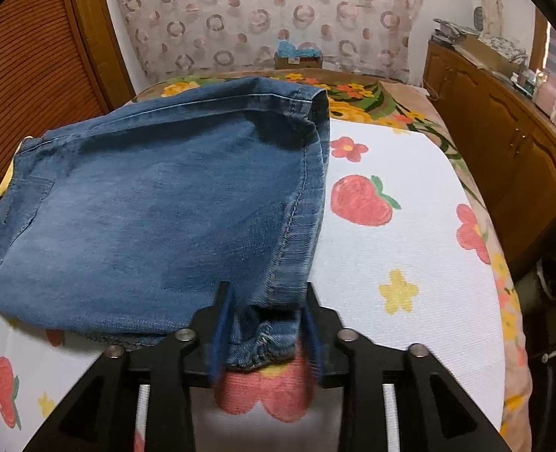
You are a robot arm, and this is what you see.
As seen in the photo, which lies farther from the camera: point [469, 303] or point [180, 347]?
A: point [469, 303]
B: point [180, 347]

A

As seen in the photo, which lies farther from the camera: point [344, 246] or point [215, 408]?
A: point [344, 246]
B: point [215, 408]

A

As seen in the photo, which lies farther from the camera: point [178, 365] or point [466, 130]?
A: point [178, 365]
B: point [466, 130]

B

